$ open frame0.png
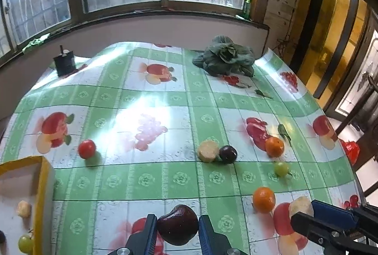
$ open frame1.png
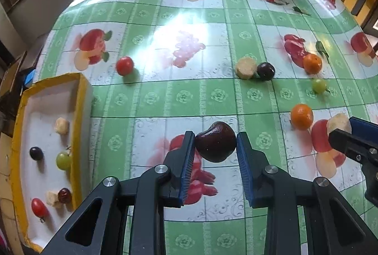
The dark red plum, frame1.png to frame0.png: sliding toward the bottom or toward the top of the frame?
toward the bottom
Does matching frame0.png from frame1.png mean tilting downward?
no
